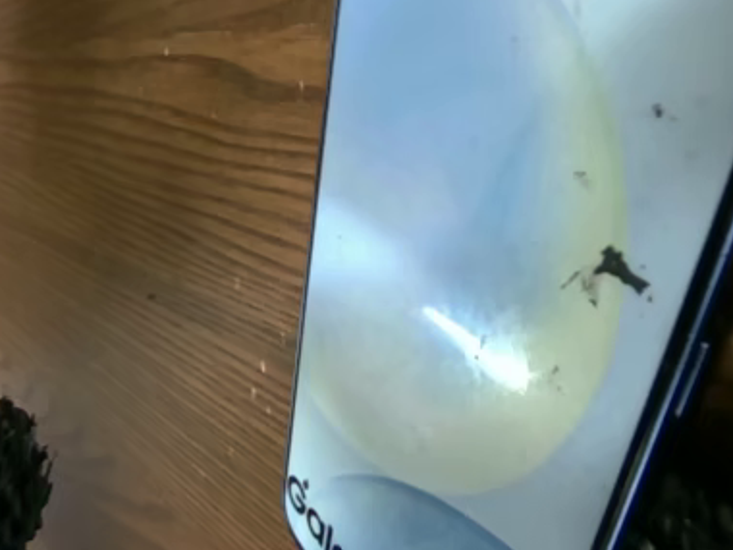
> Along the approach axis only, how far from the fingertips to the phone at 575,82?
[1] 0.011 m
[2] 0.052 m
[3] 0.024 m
[1] 0.011 m
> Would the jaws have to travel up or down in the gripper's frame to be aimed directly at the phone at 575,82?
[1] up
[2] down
[1] up
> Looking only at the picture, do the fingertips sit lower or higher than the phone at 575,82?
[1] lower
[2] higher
[1] lower
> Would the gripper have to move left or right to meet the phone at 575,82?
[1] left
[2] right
[2] right
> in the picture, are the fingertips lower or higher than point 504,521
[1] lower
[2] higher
[2] higher
